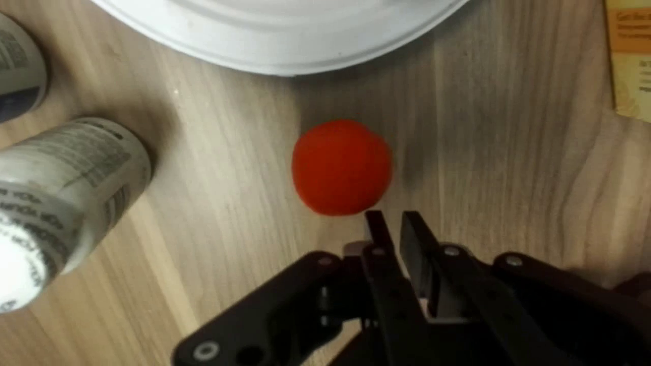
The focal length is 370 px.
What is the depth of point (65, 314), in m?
0.22
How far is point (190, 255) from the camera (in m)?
0.21
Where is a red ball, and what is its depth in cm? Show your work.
Location: (341, 167)
Edge pixels: (291, 167), (392, 167)
Size in the image = 392 - 291 = 101 px
Actual size ≈ 4.1 cm
Depth = focal length × actual size / size in the image = 370 × 4.1 / 101 = 15.0 cm
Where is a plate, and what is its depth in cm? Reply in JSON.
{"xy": [284, 50], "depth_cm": 15.0}
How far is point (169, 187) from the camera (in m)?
0.19
